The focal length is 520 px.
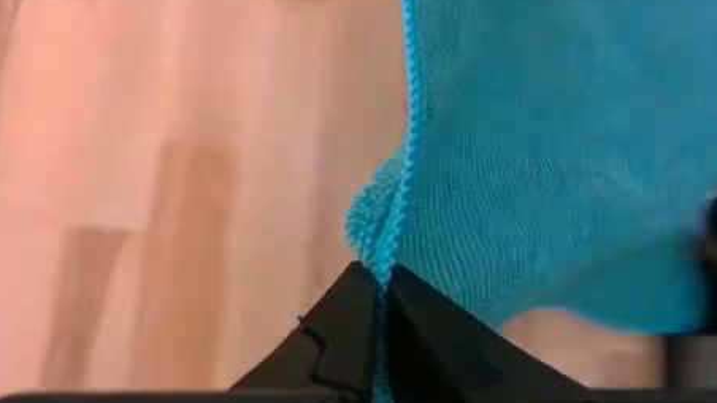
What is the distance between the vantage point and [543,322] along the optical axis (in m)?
0.284

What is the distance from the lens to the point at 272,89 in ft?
0.921

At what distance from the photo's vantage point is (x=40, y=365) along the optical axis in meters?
0.256

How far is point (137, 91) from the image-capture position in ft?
0.896

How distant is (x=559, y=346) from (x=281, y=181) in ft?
0.573

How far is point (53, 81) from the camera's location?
26.9 centimetres

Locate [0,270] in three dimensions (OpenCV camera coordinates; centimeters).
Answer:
(-18.8, 3.6, 25.8)

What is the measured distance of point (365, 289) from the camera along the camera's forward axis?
3.58 inches

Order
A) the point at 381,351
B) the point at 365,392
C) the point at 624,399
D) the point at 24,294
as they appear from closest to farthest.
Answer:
the point at 624,399 → the point at 365,392 → the point at 381,351 → the point at 24,294

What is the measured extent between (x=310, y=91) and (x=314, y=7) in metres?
0.049

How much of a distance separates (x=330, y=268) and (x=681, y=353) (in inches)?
7.79

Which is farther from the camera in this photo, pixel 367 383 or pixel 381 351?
pixel 381 351

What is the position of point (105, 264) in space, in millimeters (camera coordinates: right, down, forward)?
(-134, 33, 264)

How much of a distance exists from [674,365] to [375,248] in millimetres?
262

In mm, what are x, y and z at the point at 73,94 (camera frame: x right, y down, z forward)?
(-156, -58, 270)

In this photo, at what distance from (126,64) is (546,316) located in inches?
10.56

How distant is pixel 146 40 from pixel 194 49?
0.027m

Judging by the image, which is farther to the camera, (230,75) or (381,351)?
(230,75)

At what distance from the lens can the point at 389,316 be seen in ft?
0.296

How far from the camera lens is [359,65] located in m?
0.287

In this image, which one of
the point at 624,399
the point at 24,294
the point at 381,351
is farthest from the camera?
the point at 24,294

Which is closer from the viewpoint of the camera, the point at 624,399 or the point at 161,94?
the point at 624,399

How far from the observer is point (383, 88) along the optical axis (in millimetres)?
287
